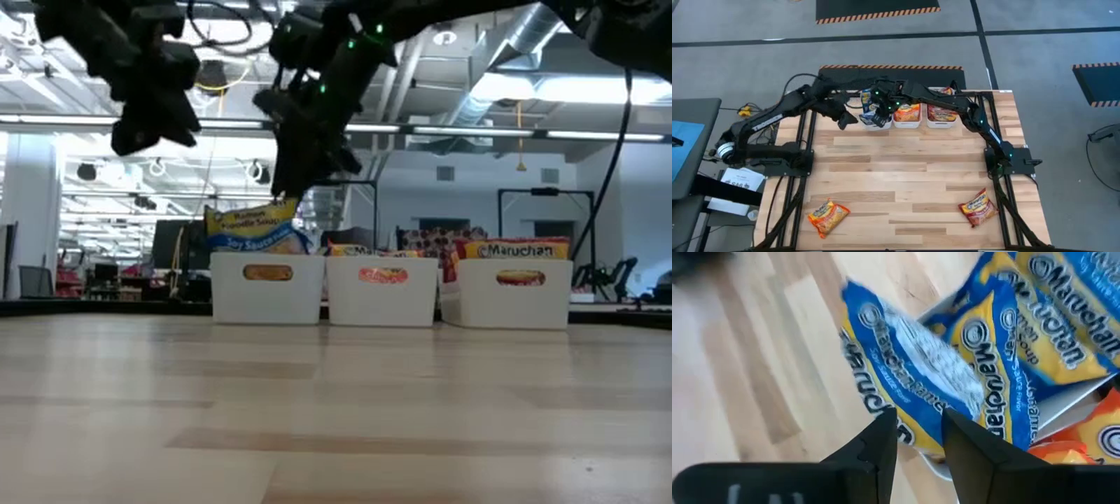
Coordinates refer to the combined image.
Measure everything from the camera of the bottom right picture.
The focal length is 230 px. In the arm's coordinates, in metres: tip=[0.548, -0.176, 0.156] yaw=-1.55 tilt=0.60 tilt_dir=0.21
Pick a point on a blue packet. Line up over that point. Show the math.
Blue packet: pixel (913, 395)
Where the gripper would land: (922, 420)
Error right in the picture ≈ -0.006 m
Error up in the picture ≈ 0.015 m
Picture right, in the arm's axes = (cos(yaw), sin(yaw)) = (cos(-1.55), sin(-1.55)) = (0.021, -1.000)
Picture up, in the arm's axes = (-sin(yaw), cos(yaw)) = (1.000, 0.021)
Move = error right × picture right + error up × picture up = -0.006 × (0.021, -1.000) + 0.015 × (1.000, 0.021) = (0.015, 0.006) m
New position = tip + move = (0.548, -0.176) + (0.015, 0.006) = (0.563, -0.170) m
Distance to move = √(0.015² + 0.006²) = 0.016 m
Lined up to begin with (within 0.02 m)? 0.016 < 0.02, so yes
